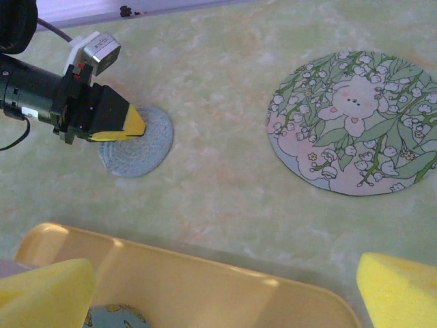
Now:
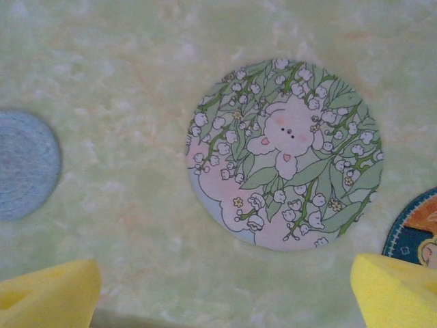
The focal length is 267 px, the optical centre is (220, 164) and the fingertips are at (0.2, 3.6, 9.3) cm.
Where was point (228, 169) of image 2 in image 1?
[302, 132]
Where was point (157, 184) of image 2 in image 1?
[243, 148]
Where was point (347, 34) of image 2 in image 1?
[401, 27]
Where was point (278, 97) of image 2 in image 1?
[342, 77]
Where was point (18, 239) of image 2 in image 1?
[138, 191]
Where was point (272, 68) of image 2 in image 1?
[336, 59]
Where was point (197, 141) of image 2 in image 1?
[276, 114]
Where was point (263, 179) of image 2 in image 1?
[334, 138]
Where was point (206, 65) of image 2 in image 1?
[281, 64]
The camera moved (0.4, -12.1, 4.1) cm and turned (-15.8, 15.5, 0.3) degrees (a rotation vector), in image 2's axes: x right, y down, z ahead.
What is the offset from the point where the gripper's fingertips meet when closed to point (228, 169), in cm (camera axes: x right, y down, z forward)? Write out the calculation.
Same point in image 1: (302, 132)
Lens distortion: small
Corrected for the turn = (302, 132) rotated by (15.8, -15.5, -0.3) degrees = (230, 55)
Parallax in y = 55 − 169 = -114 px
Pixels from centre = 55 − 164 = -109 px
Depth = (focal length × move down − pixels from centre × move ahead) ÷ parallax = (267 × (-12.1) − (-109) × 4.1) ÷ (-114) = (-3230.7 − (-446.9)) ÷ (-114) = -2783.8 ÷ (-114) = 24.4 cm
Right of the camera = (x − centre x) × depth ÷ focal length = (228 − 220) × 24.4 ÷ 267 = 0.7 cm
Down from the camera = (y − centre y) × depth ÷ focal length = (169 − 164) × 24.4 ÷ 267 = 0.5 cm
From the fingertips = (right, down, depth) − fingertips = (0.7, 0.5, 24.4) − (0.2, 3.6, 9.3) = (0.5, -3.1, 15.1) cm
Between the fingers? no
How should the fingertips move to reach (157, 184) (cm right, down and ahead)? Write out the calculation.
Same point in image 1: (243, 148)
Lens distortion: small
Corrected for the turn = (243, 148) rotated by (15.8, -15.5, -0.3) degrees = (169, 70)
Parallax in y = 70 − 184 = -114 px
Pixels from centre = 70 − 164 = -94 px
Depth = (focal length × move down − pixels from centre × move ahead) ÷ parallax = (267 × (-12.1) − (-94) × 4.1) ÷ (-114) = (-3230.7 − (-385.4)) ÷ (-114) = -2845.3 ÷ (-114) = 25.0 cm
Right of the camera = (x − centre x) × depth ÷ focal length = (157 − 220) × 25.0 ÷ 267 = -5.9 cm
Down from the camera = (y − centre y) × depth ÷ focal length = (184 − 164) × 25.0 ÷ 267 = 1.9 cm
From the fingertips = (right, down, depth) − fingertips = (-5.9, 1.9, 25.0) − (0.2, 3.6, 9.3) = (-6.1, -1.7, 15.7) cm
Between the fingers? no
